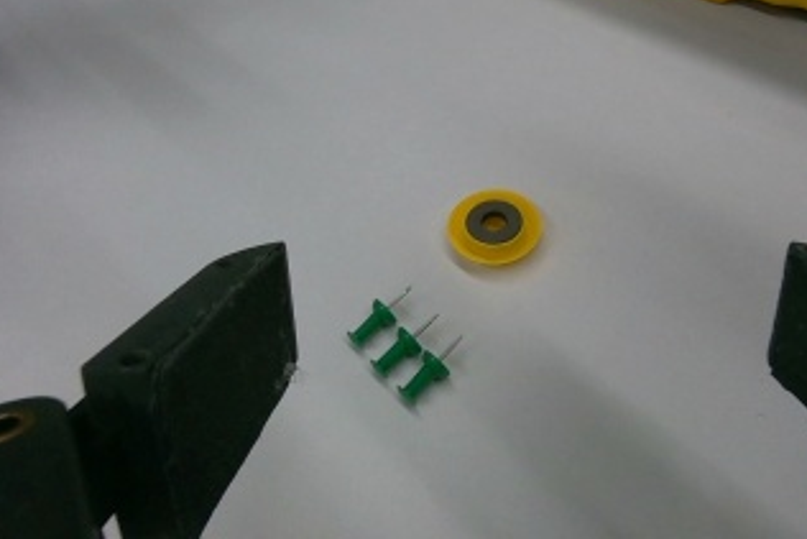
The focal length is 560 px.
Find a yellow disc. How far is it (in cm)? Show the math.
Pixel: (496, 220)
Edges: (448, 227), (542, 227)
Size in the image = 542 − 448 = 94 px
Physical size ≈ 2.9 cm
Depth = focal length × physical size / size in the image = 560 × 2.9 / 94 = 17.3 cm
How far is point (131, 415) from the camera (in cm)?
5.9
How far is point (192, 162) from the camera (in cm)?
20.8
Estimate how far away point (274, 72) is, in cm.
24.0
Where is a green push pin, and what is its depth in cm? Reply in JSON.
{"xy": [379, 320], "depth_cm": 15.7}
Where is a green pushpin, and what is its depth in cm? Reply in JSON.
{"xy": [432, 374], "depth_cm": 14.7}
